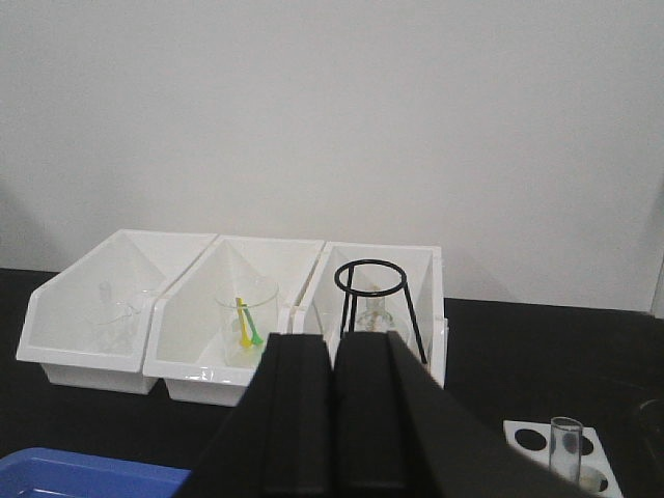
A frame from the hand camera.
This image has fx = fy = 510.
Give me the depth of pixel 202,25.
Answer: 0.680 m
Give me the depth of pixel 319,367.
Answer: 0.099 m
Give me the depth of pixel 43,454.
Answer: 0.482 m
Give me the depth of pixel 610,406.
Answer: 0.554 m
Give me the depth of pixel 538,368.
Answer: 0.615 m
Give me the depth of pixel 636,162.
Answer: 0.641 m
